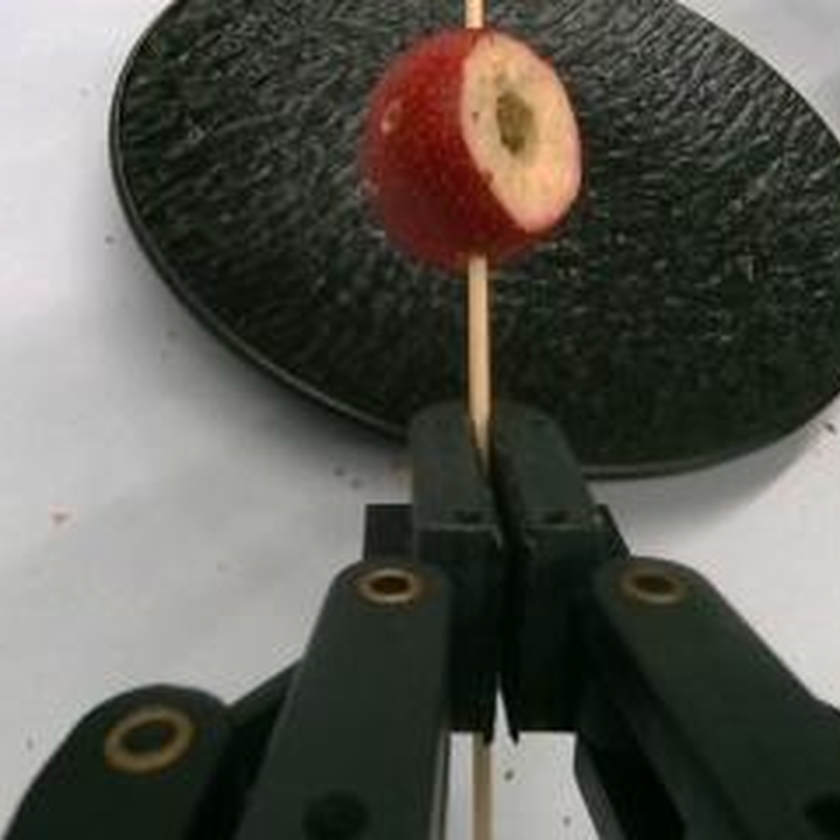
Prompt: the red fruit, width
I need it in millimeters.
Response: about 27 mm

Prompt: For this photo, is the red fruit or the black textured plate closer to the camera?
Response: the red fruit

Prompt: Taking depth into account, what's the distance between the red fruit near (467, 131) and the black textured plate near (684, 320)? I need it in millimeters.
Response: about 124 mm

